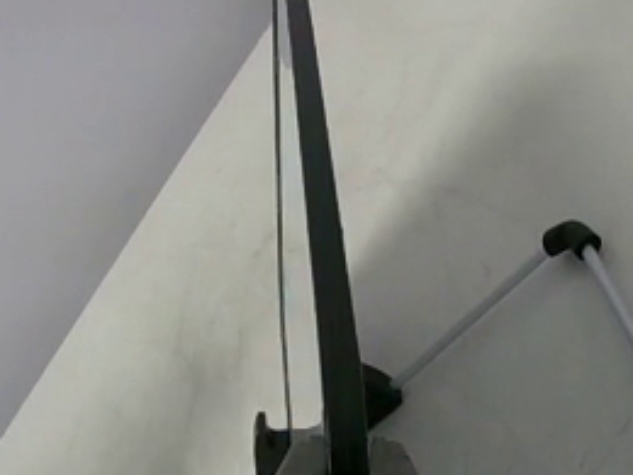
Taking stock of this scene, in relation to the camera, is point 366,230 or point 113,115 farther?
point 113,115

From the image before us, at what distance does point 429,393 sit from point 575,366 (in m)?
0.07

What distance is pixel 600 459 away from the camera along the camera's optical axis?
293 mm

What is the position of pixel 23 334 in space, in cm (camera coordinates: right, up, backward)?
(-26.2, -8.8, -85.6)

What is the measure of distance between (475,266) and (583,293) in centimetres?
6.9

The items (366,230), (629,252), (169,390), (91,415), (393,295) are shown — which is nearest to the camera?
(629,252)

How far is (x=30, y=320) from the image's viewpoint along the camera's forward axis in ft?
2.81

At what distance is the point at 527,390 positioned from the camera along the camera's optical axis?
1.104 ft

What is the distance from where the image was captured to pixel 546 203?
0.39 meters

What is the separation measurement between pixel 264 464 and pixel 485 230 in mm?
141

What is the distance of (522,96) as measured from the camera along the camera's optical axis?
454 millimetres

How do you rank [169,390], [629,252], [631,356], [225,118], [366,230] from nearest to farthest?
[631,356] → [629,252] → [366,230] → [169,390] → [225,118]

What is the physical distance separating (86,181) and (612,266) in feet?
1.99

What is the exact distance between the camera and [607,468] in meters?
0.29

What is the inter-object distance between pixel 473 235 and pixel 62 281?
0.53m

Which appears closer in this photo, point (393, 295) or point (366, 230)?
point (393, 295)

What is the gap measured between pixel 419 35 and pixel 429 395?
279 millimetres

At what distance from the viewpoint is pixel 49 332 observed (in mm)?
866

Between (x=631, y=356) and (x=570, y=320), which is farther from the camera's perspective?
(x=570, y=320)

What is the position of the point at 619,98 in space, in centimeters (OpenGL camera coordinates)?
(12.5, 5.6, -39.5)

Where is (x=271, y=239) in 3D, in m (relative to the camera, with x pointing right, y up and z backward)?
(-0.027, -0.003, -0.588)

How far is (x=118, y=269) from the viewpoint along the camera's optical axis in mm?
806

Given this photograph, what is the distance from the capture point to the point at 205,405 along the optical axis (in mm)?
532
